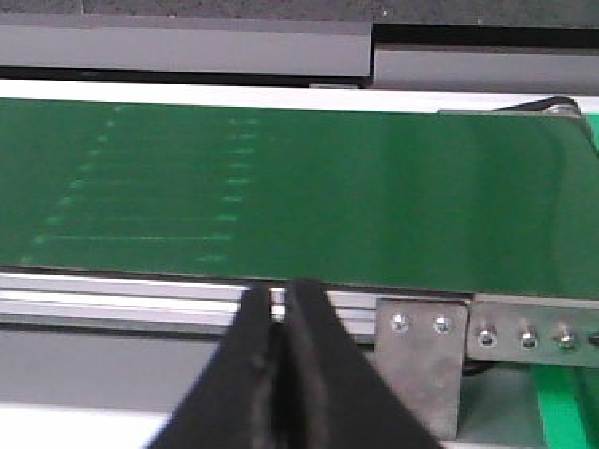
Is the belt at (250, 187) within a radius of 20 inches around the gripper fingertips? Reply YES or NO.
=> YES
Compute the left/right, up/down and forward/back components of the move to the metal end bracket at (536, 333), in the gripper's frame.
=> 3.6 inches right, 3.8 inches down, 5.5 inches forward
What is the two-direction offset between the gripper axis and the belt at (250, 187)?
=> 0.5 inches left, 3.1 inches down
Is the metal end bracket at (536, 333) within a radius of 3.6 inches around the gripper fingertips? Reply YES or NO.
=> NO
